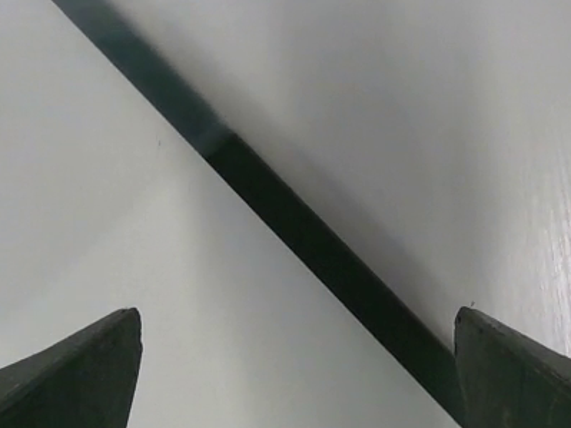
Please tell me whether the point at column 72, row 390 or the point at column 334, row 221 is farther from the camera. Tell me briefly. The point at column 334, row 221 is the farther one.
If you stretched a string from the point at column 374, row 49 straight to the point at column 135, row 361, how long would it be? Tell me briefly. Looks like 18.7 centimetres.
I'd like the distance from the camera to the point at column 281, row 23. Tell me briefly. About 28.4 centimetres.
nearer the camera? the point at column 374, row 49 or the point at column 66, row 95
Tell me briefly. The point at column 374, row 49 is nearer.
i need the depth for the point at column 135, row 361
Tell me briefly. The camera is 14.5 centimetres from the point at column 135, row 361.
Judging from the image, how far is the point at column 66, row 95 from the point at column 334, row 221? Tell me briefly. Approximately 17.6 centimetres.
Can you tell how far the point at column 195, row 199 is from the camera? Tell me briefly. 30.7 centimetres, roughly.
